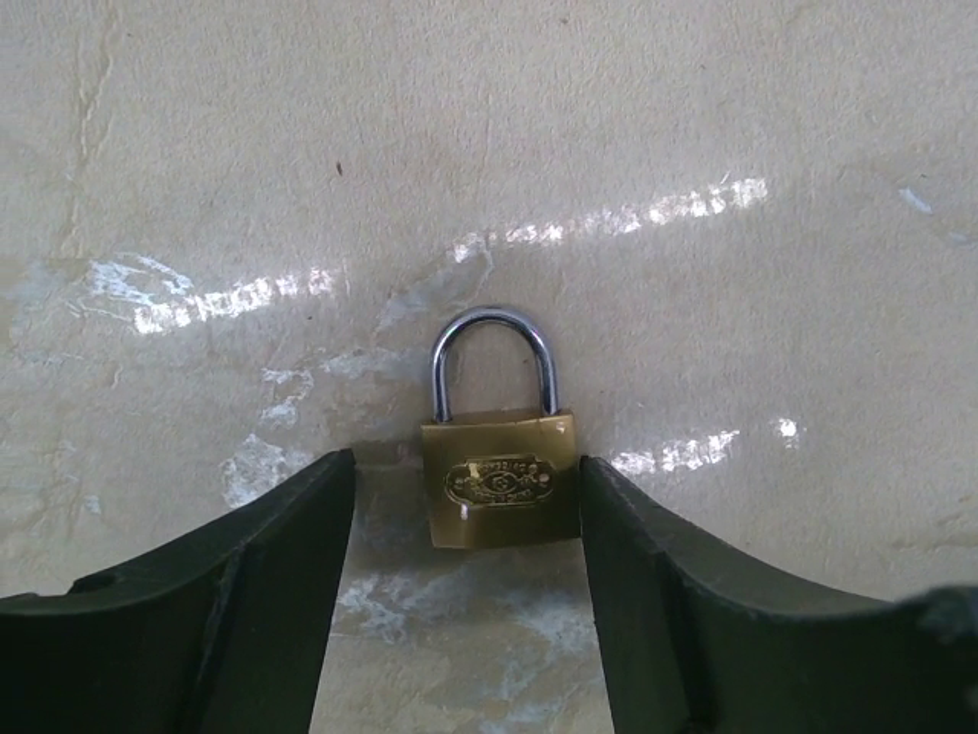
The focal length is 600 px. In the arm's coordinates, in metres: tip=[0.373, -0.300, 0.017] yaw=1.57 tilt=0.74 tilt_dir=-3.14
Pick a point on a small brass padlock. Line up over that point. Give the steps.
Small brass padlock: at (503, 487)
Where the gripper would land: (465, 470)
Error right in the image ~ 0.009 m
Error up in the image ~ -0.003 m
Image right, in the arm's axes = (cos(yaw), sin(yaw)) = (cos(1.57), sin(1.57)) = (0.001, 1.000)
Image up, in the arm's axes = (-sin(yaw), cos(yaw)) = (-1.000, 0.001)
Move = error right * image right + error up * image up = 0.009 * (0.001, 1.000) + (-0.003) * (-1.000, 0.001) = (0.003, 0.009) m
Target = tip + move = (0.373, -0.300) + (0.003, 0.009) = (0.376, -0.291) m
Length of the move = sqrt(0.003**2 + 0.009**2) = 0.009 m
Lined up before the move (within 0.02 m)? 0.009 < 0.02, so yes
